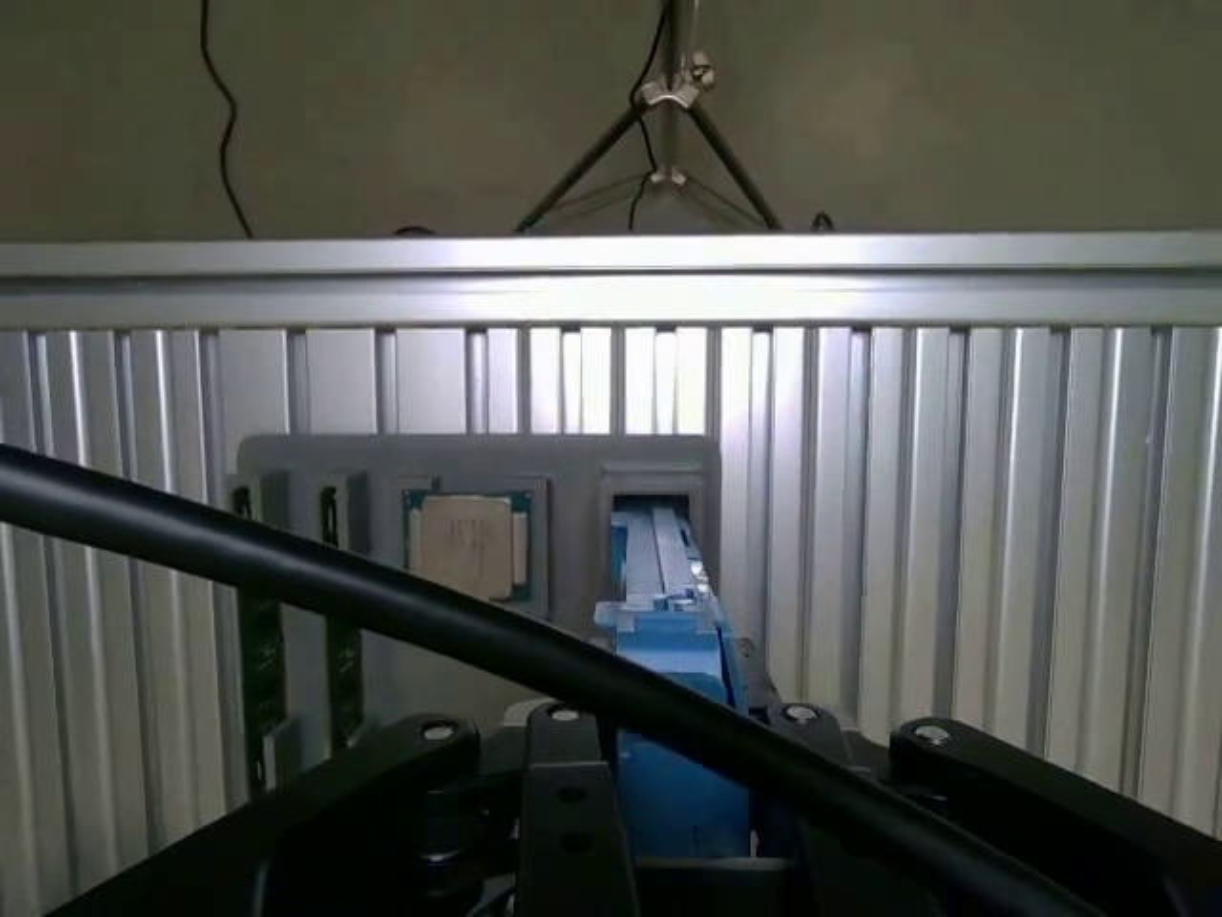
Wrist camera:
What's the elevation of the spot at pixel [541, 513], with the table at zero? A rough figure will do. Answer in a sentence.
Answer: The spot at pixel [541, 513] is 16 millimeters above the table.
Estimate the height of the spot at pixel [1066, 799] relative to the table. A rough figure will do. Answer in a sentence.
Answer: Measured up from the table, the spot at pixel [1066, 799] is at 234 millimeters.
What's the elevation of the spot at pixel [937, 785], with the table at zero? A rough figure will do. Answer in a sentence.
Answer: Measured up from the table, the spot at pixel [937, 785] is at 222 millimeters.
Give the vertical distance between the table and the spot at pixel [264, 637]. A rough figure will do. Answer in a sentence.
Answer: Relative to the table, the height of the spot at pixel [264, 637] is 18 millimeters.
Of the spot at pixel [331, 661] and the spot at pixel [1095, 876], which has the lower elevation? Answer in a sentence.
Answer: The one that's lower is the spot at pixel [331, 661].
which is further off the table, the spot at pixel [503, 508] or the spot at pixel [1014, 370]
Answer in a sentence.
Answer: Of the spot at pixel [503, 508] and the spot at pixel [1014, 370], the spot at pixel [503, 508] is higher.
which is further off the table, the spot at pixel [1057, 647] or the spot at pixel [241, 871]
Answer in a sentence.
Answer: The one that's higher is the spot at pixel [241, 871].
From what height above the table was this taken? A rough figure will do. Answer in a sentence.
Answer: The lens's height over the table is 318 millimeters.
